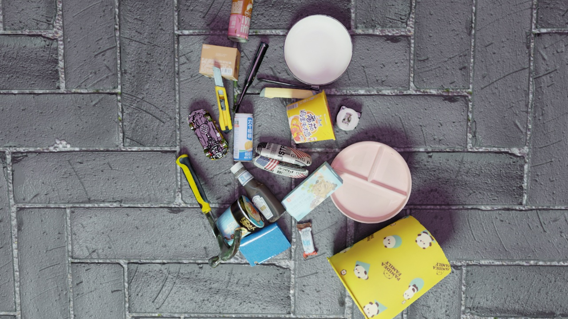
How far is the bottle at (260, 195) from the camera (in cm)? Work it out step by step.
Edge pixels: (234, 164), (279, 218)
Actual size across the view ≈ 19.9 cm
Size in pixels = √((279 − 234)² + (218 − 164)²) = 70 px
Focal length ≈ 410 px
Distance from the camera = focal length × actual size ÷ size in pixels = 410 × 19.9 ÷ 70 = 116.6 cm
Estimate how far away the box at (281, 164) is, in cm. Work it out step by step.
Edge pixels: (253, 158), (308, 173)
Actual size across the view ≈ 16.3 cm
Size in pixels = √((308 − 253)² + (173 − 158)²) = 57 px
Distance from the camera = focal length × actual size ÷ size in pixels = 410 × 16.3 ÷ 57 = 117.2 cm
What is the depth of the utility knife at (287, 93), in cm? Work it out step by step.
Edge pixels: (260, 92), (315, 93)
Actual size across the view ≈ 15.7 cm
Size in pixels = √((315 − 260)² + (93 − 92)²) = 55 px
Distance from the camera = focal length × actual size ÷ size in pixels = 410 × 15.7 ÷ 55 = 117.0 cm
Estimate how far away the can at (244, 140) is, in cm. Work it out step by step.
Edge pixels: (243, 113), (243, 161)
Actual size across the view ≈ 13.6 cm
Size in pixels = 161 − 113 = 48 px
Distance from the camera = focal length × actual size ÷ size in pixels = 410 × 13.6 ÷ 48 = 116.2 cm
